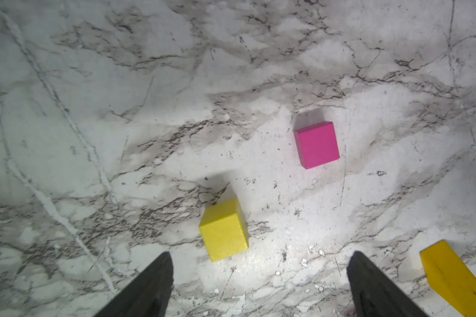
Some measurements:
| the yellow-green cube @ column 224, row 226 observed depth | 15 cm |
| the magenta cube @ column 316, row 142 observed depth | 16 cm |
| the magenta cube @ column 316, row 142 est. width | 3 cm |
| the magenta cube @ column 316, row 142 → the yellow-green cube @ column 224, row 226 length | 9 cm |
